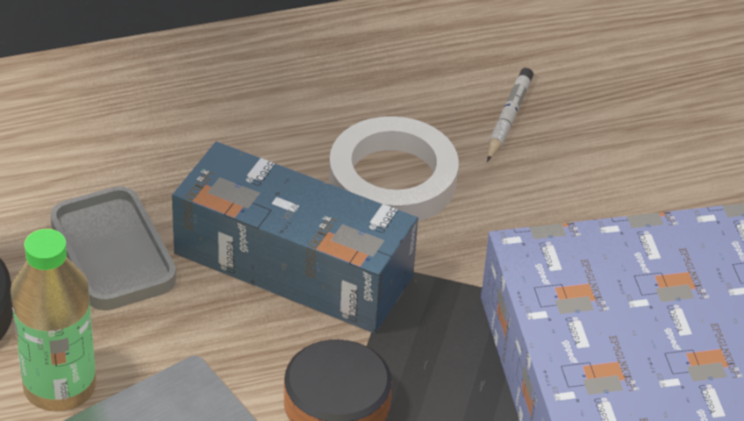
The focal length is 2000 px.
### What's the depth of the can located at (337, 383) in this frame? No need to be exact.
5 ft.

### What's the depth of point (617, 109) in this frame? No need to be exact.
6 ft.

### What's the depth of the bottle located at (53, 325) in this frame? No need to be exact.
5 ft.

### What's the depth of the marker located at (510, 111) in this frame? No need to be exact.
6 ft.

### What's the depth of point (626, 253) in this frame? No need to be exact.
5 ft.

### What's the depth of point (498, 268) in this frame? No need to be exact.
5 ft.

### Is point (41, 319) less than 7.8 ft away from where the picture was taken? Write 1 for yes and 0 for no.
1

